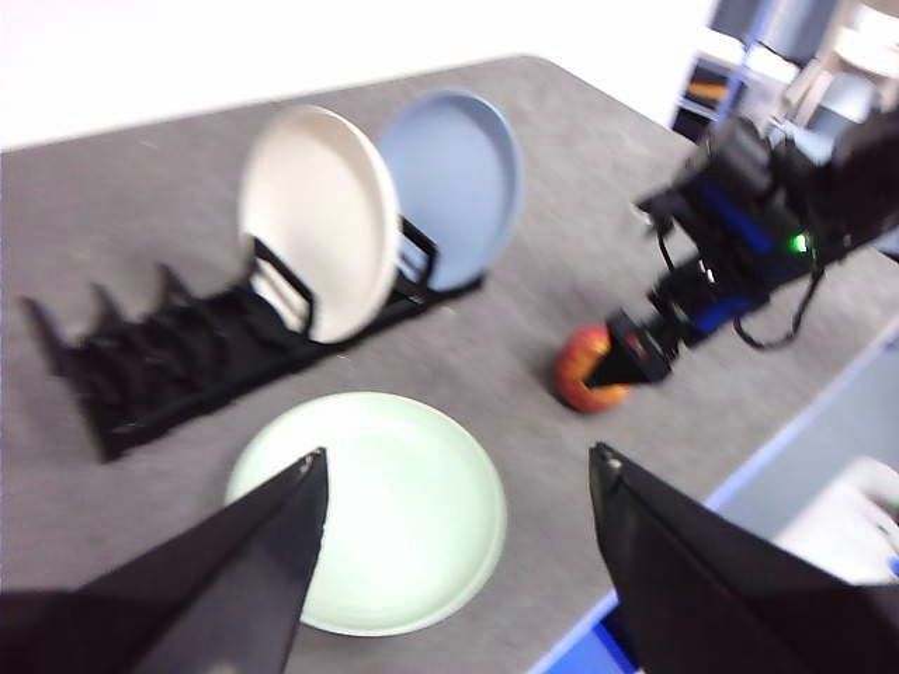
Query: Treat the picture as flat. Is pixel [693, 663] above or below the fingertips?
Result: below
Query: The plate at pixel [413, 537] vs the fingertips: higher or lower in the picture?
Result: lower
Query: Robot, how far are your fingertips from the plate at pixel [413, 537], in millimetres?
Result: about 368 millimetres
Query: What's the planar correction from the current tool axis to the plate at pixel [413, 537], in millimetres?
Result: left by 35 millimetres, down by 235 millimetres
